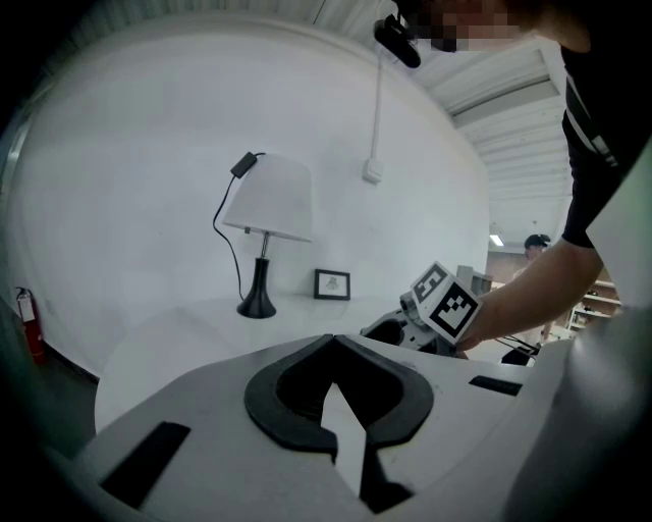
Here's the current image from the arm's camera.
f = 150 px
Prompt: what depth is the spot at <266, 325> at
Round it. Reply in plain English.
Response: It's 30 centimetres away.

Prompt: Need depth of the spot at <233, 267> from the camera. Round it. Reply in plain English.
Response: Looks like 48 centimetres.

Prompt: How much depth separates the spot at <247, 294> from the spot at <345, 151>? Round it. Reply in plain English.
Response: 10 centimetres farther.

Prompt: which of the spot at <418, 295> and the spot at <331, 330> does the camera see from farther away
Reply in plain English.
Response: The spot at <331, 330> is further.

